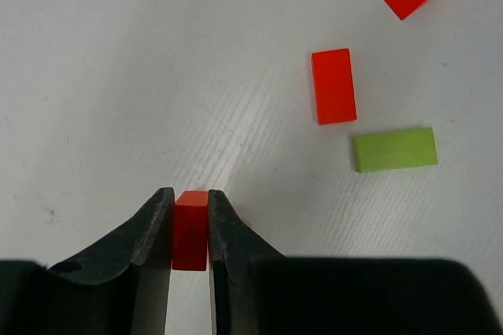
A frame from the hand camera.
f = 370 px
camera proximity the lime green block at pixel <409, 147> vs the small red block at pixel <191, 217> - the small red block
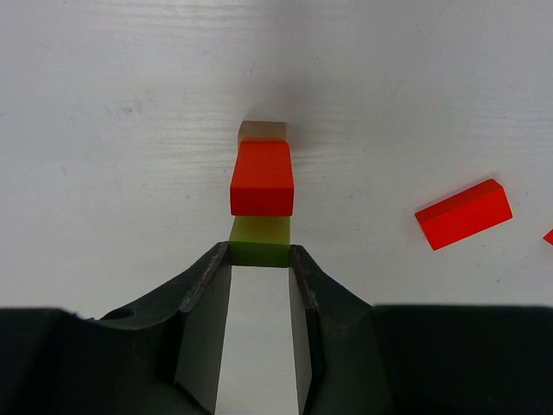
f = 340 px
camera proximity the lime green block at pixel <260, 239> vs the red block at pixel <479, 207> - the lime green block
